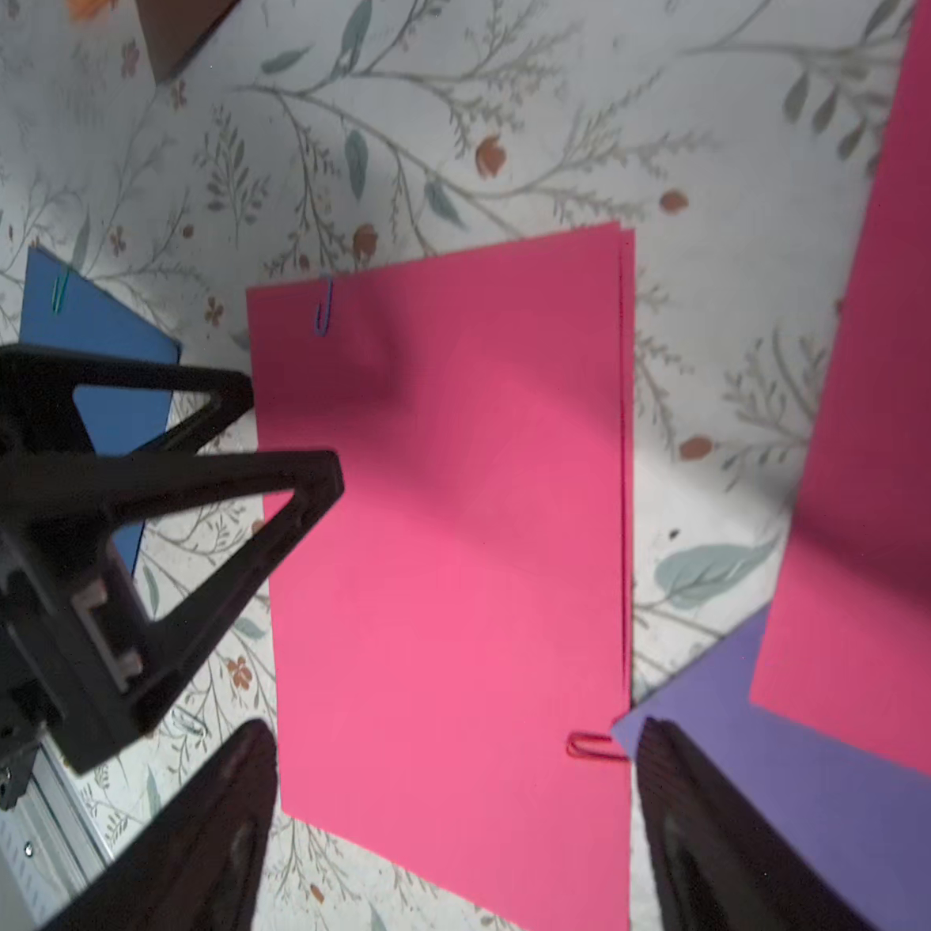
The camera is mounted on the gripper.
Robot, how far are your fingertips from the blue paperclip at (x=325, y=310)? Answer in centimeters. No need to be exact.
16 cm in a straight line.
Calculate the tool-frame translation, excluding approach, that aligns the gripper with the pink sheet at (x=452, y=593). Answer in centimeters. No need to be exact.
The in-plane displacement from the gripper axis to the pink sheet at (x=452, y=593) amounts to 1 cm left and 4 cm down.
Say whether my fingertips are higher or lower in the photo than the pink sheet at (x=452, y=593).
The fingertips are lower in the photo.
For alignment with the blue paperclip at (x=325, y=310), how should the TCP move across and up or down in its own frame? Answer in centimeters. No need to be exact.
The gripper should go 5 cm left and 4 cm up.
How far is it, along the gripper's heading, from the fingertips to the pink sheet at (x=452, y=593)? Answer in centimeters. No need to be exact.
8 cm forward.
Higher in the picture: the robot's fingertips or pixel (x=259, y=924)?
In the picture, the robot's fingertips appear higher than pixel (x=259, y=924).
